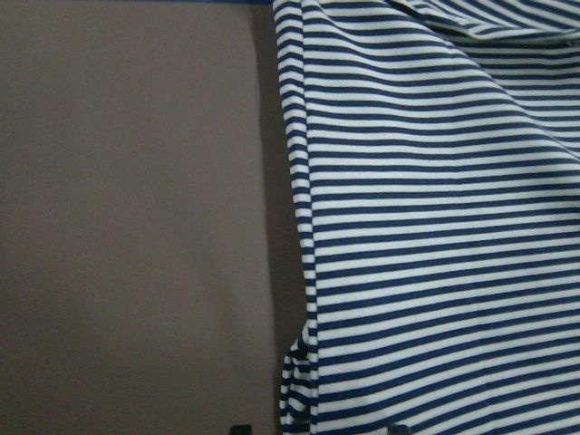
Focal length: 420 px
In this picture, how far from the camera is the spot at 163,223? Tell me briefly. 7.1 inches, roughly.
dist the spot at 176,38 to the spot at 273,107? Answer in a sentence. My estimate is 2.2 inches.
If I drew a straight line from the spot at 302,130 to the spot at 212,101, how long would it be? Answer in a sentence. They're about 1.8 inches apart.
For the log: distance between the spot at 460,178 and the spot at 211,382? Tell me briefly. Approximately 5.9 inches.
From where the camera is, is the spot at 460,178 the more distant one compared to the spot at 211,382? yes
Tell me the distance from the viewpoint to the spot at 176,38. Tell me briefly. Looks like 7.9 inches.
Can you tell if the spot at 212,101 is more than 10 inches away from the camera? no
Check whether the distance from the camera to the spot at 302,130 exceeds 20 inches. no
